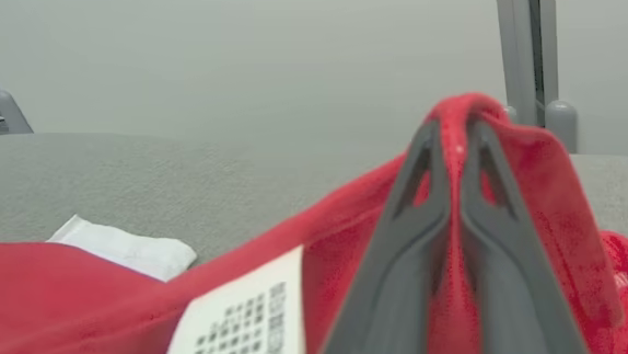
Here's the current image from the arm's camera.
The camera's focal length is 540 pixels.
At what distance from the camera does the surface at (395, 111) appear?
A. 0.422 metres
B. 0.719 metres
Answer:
B.
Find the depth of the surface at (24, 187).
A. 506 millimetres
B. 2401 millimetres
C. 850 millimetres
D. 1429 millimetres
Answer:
A.
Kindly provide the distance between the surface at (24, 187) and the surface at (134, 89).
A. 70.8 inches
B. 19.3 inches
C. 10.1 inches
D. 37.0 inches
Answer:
B.
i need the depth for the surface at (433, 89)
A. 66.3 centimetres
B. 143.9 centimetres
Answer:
A.
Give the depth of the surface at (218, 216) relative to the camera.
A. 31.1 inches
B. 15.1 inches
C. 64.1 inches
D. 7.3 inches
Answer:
B.
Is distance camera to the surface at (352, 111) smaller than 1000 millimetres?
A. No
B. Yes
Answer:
B.
